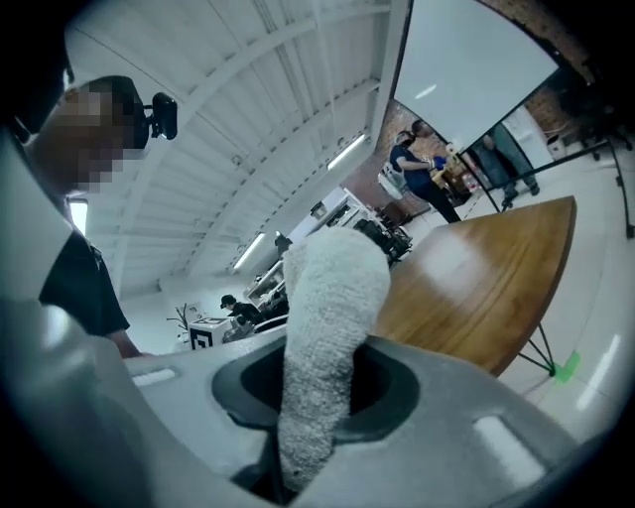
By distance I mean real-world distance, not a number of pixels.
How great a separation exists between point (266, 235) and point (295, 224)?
0.904 metres

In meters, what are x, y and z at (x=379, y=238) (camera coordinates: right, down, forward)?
(1.209, -0.331, 2.906)

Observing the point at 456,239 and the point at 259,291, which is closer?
the point at 456,239

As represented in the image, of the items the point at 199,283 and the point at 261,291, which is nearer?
the point at 199,283

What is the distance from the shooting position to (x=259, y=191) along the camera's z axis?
2.750 m

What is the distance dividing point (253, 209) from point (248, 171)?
1.038m

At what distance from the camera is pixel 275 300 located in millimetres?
2336

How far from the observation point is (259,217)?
136.23 inches

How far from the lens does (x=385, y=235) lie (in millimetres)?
2846

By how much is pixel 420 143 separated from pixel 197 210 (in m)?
4.329

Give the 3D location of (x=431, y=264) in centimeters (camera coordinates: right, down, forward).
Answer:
(36.4, 3.1, 42.5)

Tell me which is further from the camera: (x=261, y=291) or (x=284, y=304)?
(x=261, y=291)

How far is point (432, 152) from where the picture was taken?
2253 millimetres

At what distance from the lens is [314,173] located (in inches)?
141.89

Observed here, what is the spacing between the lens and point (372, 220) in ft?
9.893

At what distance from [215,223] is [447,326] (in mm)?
3115

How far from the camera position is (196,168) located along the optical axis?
1.423 m
